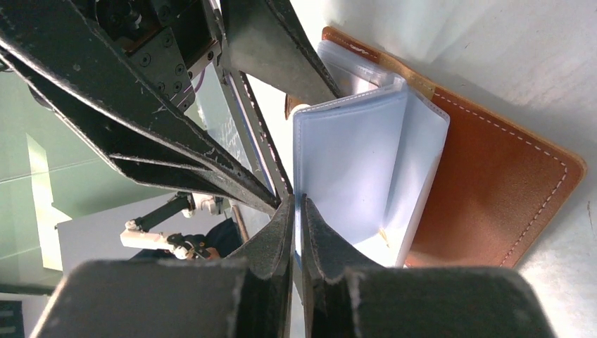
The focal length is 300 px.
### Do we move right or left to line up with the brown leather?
Right.

